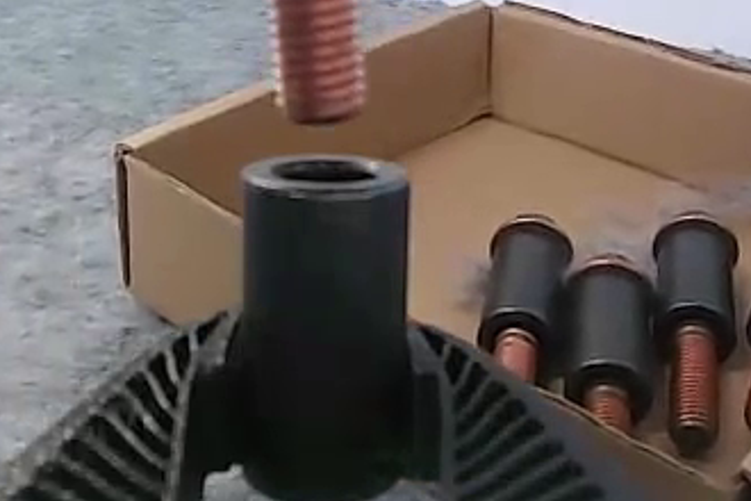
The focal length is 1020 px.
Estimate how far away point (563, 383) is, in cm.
22.0
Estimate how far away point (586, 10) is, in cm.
43.2
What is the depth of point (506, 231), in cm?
25.3
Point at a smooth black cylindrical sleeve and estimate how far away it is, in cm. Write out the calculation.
Pixel: (322, 288)
Endpoints: (237, 330), (406, 330)
Size in pixels = 406 − 237 = 169 px
Real size ≈ 1.9 cm
Distance = focal length × real size / size in pixels = 1020 × 1.9 / 169 = 11.5 cm
